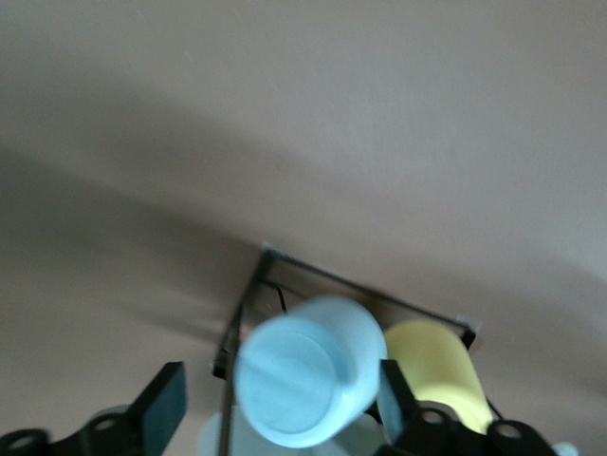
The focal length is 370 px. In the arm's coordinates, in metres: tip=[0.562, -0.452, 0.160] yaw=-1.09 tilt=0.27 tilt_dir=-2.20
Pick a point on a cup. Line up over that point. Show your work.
Cup: pixel (306, 370)
Where the gripper would land: (279, 334)
Error right in the picture ≈ 0.012 m
Error up in the picture ≈ -0.015 m
Picture right, in the arm's axes = (cos(yaw), sin(yaw)) = (cos(-1.09), sin(-1.09)) = (0.462, -0.887)
Picture up, in the arm's axes = (-sin(yaw), cos(yaw)) = (0.887, 0.462)
Move = error right * picture right + error up * picture up = 0.012 * (0.462, -0.887) + (-0.015) * (0.887, 0.462) = (-0.008, -0.018) m
Goal = tip + move = (0.562, -0.452) + (-0.008, -0.018) = (0.554, -0.470) m
Distance to move = sqrt((-0.008)^2 + (-0.018)^2) = 0.01970 m
Already lined up (within 0.02 m)? 0.01970 < 0.02, so yes
